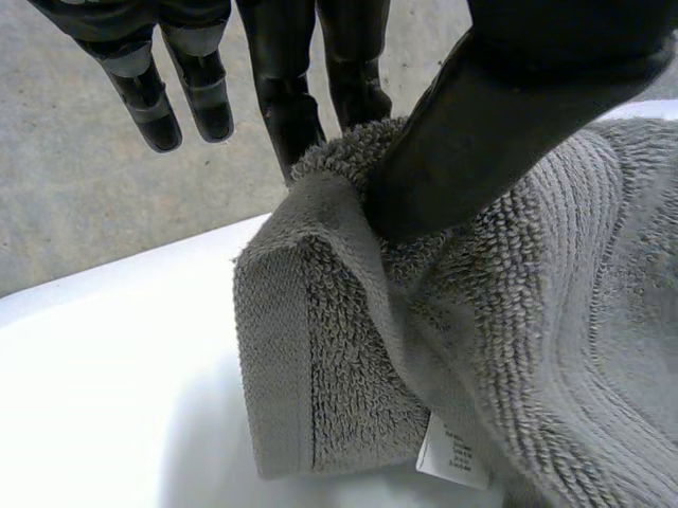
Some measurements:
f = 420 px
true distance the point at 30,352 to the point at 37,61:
36.5 centimeters.
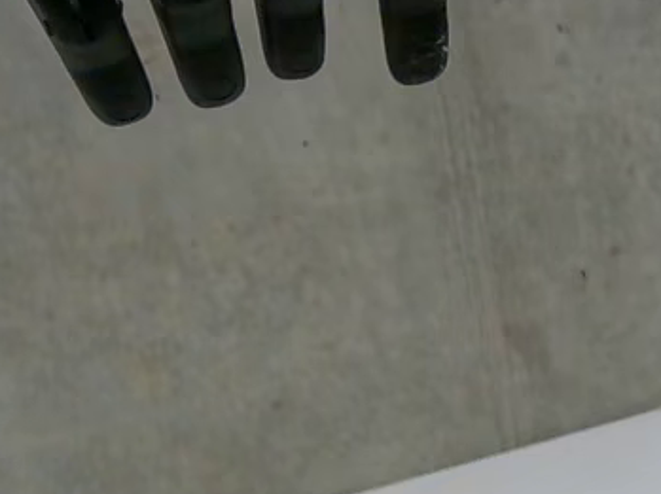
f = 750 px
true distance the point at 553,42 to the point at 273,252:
31.8 centimeters.
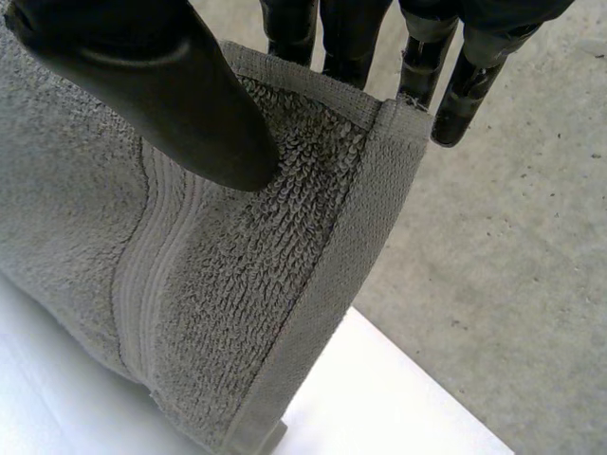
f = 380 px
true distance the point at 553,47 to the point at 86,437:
79.9 centimeters.
